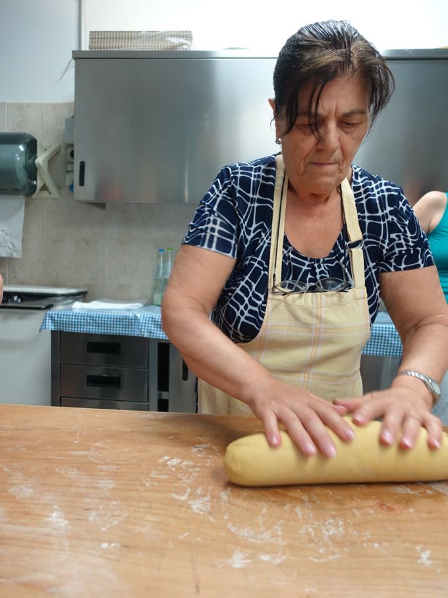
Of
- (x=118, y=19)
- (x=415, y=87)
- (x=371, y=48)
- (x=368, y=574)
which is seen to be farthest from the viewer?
(x=118, y=19)

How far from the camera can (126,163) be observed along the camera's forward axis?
106 inches

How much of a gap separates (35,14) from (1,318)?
1805mm

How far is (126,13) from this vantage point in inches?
118

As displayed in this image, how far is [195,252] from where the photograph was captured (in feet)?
3.17

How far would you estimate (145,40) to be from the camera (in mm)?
2672

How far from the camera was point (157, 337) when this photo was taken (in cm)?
252

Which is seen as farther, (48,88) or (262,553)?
(48,88)

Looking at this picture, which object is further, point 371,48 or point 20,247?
point 20,247

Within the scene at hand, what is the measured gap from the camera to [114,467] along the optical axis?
0.75m

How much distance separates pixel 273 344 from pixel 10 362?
2.04 metres

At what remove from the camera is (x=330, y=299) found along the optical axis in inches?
41.0

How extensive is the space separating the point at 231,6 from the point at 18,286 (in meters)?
1.96

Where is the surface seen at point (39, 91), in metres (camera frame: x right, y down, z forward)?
(-1.09, -1.23, 3.10)

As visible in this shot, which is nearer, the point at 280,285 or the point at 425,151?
the point at 280,285

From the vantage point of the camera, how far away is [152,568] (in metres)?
0.52

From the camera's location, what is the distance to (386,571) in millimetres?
532

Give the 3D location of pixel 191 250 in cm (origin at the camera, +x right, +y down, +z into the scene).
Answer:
(-6, -9, 97)

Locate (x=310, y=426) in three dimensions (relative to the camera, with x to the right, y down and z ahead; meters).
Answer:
(0.12, 0.18, 0.73)

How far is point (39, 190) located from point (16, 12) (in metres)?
1.04

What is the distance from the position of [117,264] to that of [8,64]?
1.34 meters

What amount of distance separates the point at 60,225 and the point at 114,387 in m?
1.14

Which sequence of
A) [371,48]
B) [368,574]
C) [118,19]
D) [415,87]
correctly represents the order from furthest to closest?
[118,19] → [415,87] → [371,48] → [368,574]
